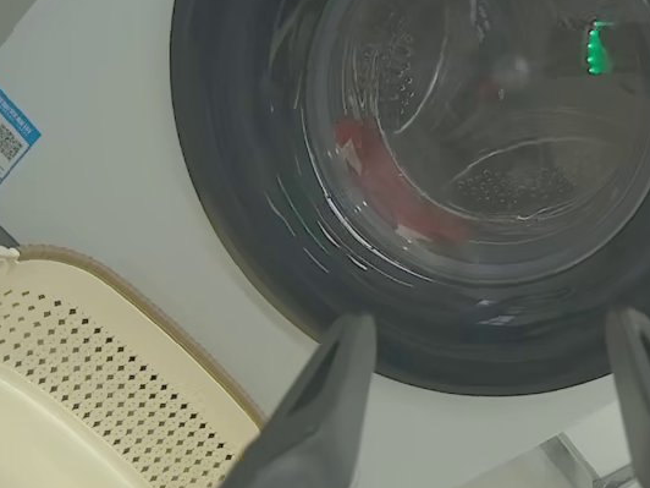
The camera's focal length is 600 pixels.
(1) What's the distance between the point at (183, 248) and the point at (109, 70)? Answer in m. Return JSON.
Solution: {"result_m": 0.143}
(2) Guess how far the point at (573, 369) is from the lens. Answer in m. Return JSON.
Solution: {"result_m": 0.413}
(3) distance camera the point at (109, 70)
Answer in m. Return JSON.
Solution: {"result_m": 0.488}
(4) If I'm looking through this camera, how far away is the point at (204, 170)? Answer in m. Return JSON.
Solution: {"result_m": 0.451}
(5) Determine whether the point at (260, 232) is positioned farther from the camera than the point at (177, 256). Return JSON.
Solution: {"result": false}
(6) How far is the point at (183, 248) from me, looking through this camera? Answer in m. Return JSON.
Solution: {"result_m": 0.530}
(7) What is the distance between the point at (177, 256) and the point at (204, 170), measured point to point? Answer in m. Return JSON.
Solution: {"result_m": 0.110}
(8) depth of the point at (185, 176)
Answer in m. Return JSON.
Solution: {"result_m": 0.505}
